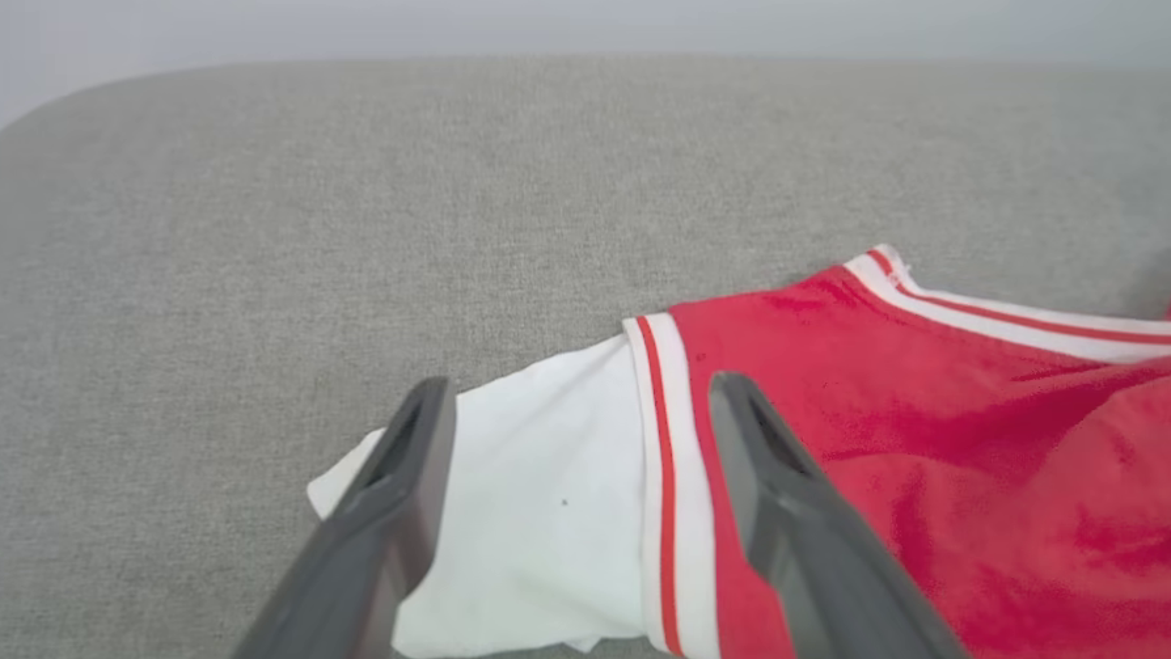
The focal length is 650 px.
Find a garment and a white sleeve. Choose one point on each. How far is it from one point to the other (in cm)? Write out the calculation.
Garment: pixel (1134, 484), depth ~ 16.4 cm
White sleeve: pixel (535, 575), depth ~ 18.3 cm
Difference across the image ~ 16.1 cm
Depth difference = 18.3 - 16.4 = 1.9 cm
Distance = sqrt(difference across the image**2 + depth difference**2) = sqrt(16.1**2 + 1.9**2) = 16.2 cm
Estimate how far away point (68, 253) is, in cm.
26.3
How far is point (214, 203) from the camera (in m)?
0.278
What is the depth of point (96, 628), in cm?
18.5
